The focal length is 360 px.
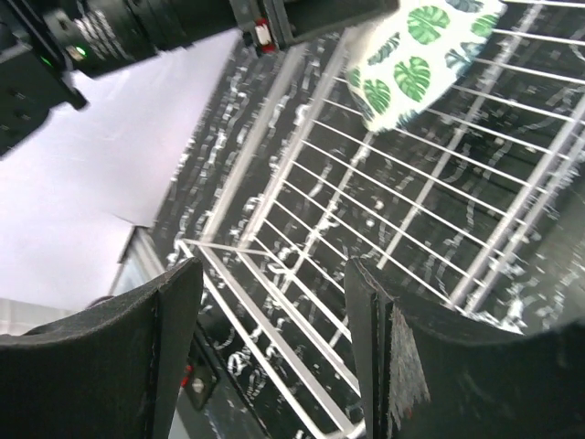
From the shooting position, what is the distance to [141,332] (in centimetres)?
8.5

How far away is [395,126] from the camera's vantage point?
0.823 feet

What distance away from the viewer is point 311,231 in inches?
17.70

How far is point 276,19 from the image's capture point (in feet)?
0.65

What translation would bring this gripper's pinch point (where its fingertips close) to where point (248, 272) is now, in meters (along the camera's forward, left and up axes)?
(0.364, 0.056, -0.053)

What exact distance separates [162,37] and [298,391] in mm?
377

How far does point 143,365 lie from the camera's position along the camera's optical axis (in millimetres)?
86

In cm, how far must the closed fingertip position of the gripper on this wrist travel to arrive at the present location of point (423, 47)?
16.7

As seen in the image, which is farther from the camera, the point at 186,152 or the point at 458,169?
the point at 186,152

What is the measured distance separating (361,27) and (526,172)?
0.609 ft

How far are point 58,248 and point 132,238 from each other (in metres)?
0.14

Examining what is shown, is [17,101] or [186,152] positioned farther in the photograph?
[186,152]

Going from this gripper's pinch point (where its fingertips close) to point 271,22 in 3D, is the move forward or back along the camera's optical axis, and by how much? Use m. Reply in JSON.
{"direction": "forward", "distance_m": 0.051}

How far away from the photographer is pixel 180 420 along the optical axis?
55.6cm

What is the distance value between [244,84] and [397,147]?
33.4cm

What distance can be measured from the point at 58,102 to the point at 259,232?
0.32m

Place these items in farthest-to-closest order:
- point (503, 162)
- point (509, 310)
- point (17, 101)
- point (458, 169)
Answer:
1. point (458, 169)
2. point (503, 162)
3. point (509, 310)
4. point (17, 101)

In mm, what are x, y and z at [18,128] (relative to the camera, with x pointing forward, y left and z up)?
(220, 170, 58)

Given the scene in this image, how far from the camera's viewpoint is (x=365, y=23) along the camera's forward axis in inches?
9.46

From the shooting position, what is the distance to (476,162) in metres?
0.33

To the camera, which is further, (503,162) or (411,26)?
(503,162)

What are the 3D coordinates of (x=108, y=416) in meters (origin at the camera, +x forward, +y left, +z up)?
(0.070, 0.037, -0.038)

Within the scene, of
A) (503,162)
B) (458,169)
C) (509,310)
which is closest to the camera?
(509,310)

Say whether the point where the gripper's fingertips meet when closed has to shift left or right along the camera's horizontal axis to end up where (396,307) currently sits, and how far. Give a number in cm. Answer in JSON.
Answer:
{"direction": "right", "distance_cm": 3.4}

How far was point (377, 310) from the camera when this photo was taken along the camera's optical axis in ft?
0.33

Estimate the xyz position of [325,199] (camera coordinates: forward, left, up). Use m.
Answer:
(0.443, -0.040, 0.028)

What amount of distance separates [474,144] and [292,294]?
0.26 m
